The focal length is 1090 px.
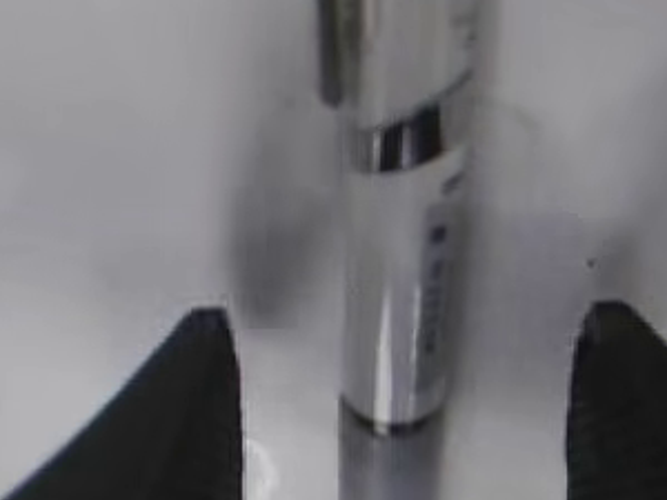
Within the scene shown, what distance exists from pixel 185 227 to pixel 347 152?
25 mm

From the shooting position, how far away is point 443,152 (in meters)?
0.104

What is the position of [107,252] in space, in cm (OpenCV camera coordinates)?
(-2.5, 0.0, 12.7)

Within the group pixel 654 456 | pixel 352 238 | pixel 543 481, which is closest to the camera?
pixel 654 456

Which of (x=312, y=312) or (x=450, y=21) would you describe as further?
(x=312, y=312)

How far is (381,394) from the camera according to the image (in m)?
0.121

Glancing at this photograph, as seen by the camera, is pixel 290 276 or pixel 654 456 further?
pixel 290 276

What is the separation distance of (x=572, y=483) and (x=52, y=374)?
0.064 m

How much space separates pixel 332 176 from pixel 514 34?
0.083 ft

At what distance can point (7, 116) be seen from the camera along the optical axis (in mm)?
118

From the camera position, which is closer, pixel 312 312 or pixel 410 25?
pixel 410 25

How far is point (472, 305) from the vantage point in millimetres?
125

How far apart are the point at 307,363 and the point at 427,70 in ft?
0.156

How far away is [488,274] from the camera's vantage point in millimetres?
122

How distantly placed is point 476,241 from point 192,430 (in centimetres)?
3.8

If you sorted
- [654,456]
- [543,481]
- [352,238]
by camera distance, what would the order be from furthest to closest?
[543,481], [352,238], [654,456]

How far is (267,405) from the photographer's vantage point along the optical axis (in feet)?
0.454

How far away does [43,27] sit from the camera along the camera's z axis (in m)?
0.111

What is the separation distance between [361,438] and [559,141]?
41mm

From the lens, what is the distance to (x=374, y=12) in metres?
0.095

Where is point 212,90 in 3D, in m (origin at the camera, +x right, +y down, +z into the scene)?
(-0.013, -0.016, 0.112)

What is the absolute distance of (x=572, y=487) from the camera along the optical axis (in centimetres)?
12.0

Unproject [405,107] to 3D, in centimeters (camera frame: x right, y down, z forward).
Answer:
(0.7, -1.3, 10.0)
